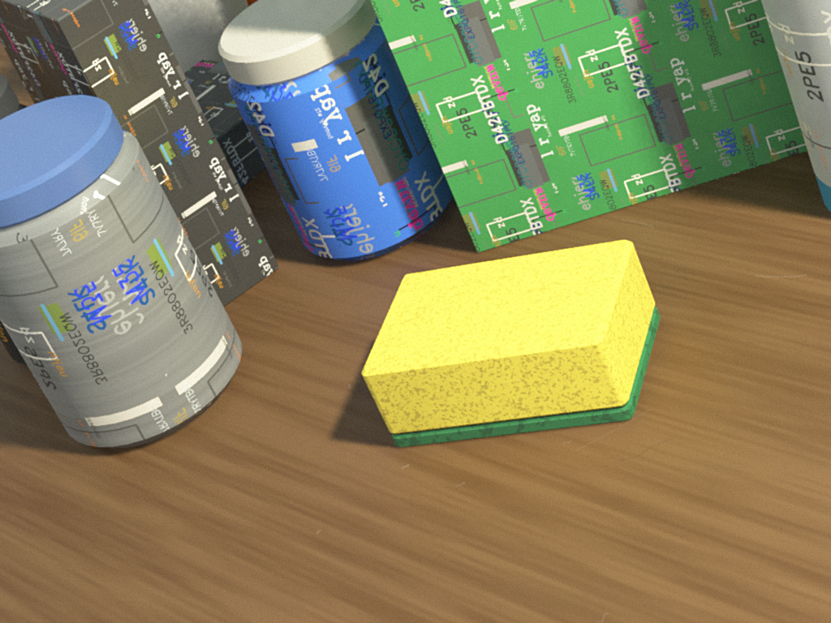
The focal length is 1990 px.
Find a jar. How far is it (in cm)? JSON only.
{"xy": [104, 279], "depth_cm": 78.4}
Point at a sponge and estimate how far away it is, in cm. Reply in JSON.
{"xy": [514, 345], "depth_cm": 71.8}
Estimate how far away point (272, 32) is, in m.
0.85
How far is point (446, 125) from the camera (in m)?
0.82
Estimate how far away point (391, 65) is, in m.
0.85
